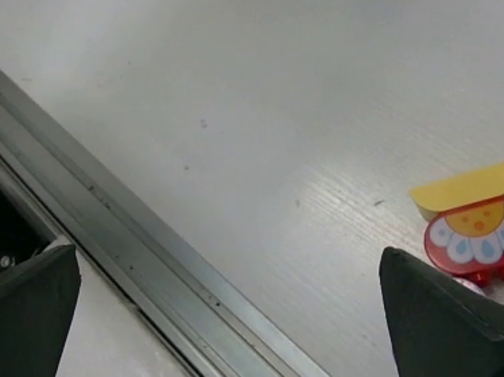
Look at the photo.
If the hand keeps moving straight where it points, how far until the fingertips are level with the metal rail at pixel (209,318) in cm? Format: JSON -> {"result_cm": 9.9}
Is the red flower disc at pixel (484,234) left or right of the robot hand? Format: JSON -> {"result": "right"}
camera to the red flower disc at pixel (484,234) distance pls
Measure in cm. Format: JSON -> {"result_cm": 29.3}
